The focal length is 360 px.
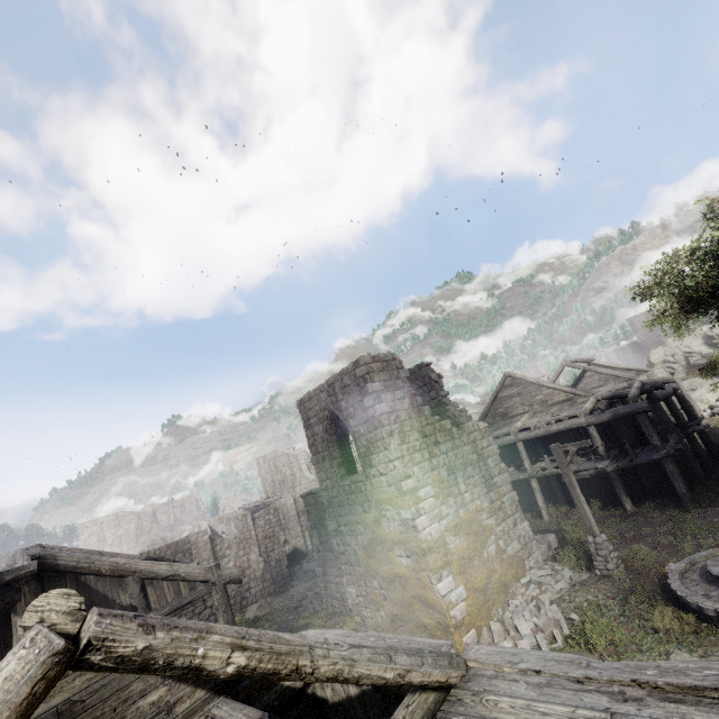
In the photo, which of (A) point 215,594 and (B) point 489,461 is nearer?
(A) point 215,594

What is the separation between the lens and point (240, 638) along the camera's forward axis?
3670 mm

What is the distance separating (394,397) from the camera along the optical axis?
14070 mm

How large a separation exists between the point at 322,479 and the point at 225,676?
13660 millimetres

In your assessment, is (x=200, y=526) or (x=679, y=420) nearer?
(x=679, y=420)

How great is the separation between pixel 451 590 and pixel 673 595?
6.46 meters

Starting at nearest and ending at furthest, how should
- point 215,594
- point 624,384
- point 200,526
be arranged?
point 215,594, point 624,384, point 200,526

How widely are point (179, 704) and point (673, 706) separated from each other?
771 centimetres

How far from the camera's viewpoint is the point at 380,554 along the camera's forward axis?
14.0m

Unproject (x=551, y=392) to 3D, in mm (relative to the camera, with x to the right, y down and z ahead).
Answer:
(12146, 2102, 22797)

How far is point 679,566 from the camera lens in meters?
11.0

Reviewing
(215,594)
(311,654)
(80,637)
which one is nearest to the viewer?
(80,637)

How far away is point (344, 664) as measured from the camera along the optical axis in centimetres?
421

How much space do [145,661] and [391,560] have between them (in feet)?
39.1

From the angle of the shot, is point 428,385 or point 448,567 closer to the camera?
point 448,567

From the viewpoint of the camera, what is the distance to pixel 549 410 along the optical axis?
22250 mm

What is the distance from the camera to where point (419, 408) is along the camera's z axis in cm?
1459

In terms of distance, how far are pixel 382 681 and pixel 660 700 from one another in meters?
3.04

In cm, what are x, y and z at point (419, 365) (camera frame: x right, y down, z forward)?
(318, 33, 1905)

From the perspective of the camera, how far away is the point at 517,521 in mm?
15219

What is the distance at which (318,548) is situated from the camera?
20438mm

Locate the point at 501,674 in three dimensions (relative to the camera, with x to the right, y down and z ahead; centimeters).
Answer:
(201, 446, 509)

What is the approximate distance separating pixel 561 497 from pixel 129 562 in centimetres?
2237
